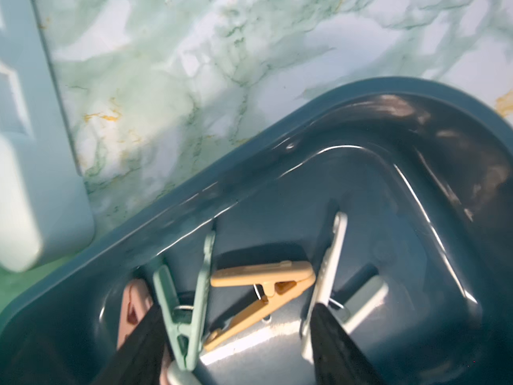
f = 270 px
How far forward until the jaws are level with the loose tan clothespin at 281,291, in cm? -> 4.2 centimetres forward.
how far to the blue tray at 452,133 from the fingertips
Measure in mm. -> The blue tray at 452,133 is 107 millimetres away.
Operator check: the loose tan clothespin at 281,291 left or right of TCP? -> Should be right.
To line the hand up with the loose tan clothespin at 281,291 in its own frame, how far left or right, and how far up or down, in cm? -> It's 2.8 centimetres right and 3.5 centimetres down in the gripper's frame.
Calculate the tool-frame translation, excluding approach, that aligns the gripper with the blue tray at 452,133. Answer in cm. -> The sideways and vertical offset from the gripper's axis to the blue tray at 452,133 is 8.5 centimetres right and 5.3 centimetres up.
